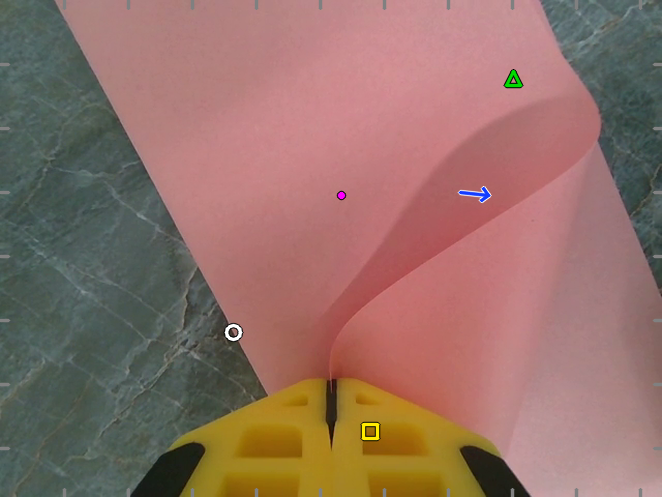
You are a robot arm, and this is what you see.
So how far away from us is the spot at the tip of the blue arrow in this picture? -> around 92 mm
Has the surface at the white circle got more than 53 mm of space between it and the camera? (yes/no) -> yes
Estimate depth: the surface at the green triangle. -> around 90 mm
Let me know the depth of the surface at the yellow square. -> around 70 mm
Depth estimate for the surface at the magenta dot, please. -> around 90 mm
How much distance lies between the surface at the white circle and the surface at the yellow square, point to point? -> around 39 mm
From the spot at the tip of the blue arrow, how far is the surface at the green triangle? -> around 26 mm
